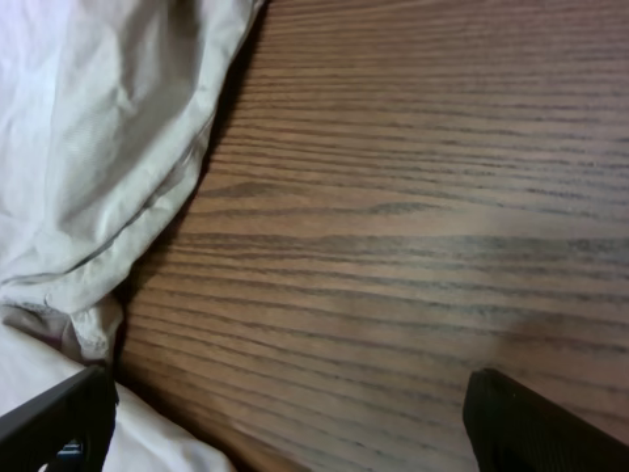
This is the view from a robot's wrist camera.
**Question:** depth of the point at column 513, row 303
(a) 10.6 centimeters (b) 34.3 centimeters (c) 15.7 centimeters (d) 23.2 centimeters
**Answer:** (c) 15.7 centimeters

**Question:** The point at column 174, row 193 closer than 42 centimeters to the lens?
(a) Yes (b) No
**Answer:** (a) Yes

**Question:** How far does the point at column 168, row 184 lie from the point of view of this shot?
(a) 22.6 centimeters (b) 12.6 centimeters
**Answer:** (a) 22.6 centimeters

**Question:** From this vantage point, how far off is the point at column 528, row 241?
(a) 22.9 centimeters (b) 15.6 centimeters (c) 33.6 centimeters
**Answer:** (b) 15.6 centimeters

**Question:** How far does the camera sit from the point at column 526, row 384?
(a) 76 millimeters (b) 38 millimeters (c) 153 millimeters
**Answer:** (c) 153 millimeters

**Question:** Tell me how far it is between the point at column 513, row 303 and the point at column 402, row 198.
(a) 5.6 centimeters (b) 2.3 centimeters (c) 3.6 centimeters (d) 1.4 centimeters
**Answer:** (a) 5.6 centimeters

